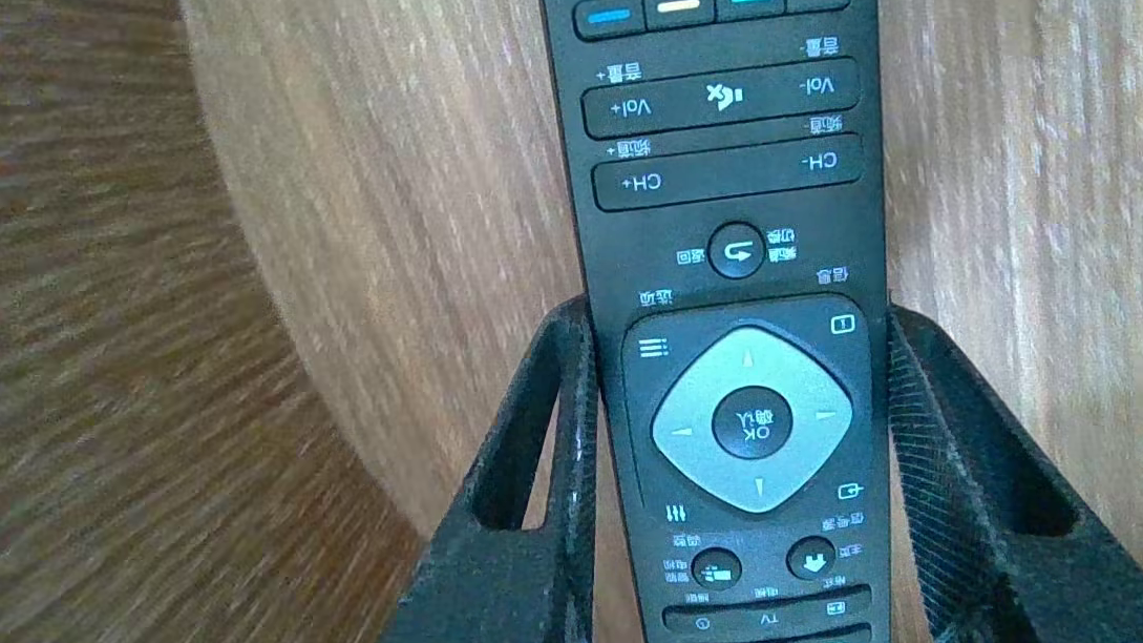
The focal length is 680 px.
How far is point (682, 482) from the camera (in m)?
0.11
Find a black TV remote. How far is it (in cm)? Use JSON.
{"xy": [714, 50], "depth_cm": 9.8}
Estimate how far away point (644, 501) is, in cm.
11.5
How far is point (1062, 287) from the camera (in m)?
0.14
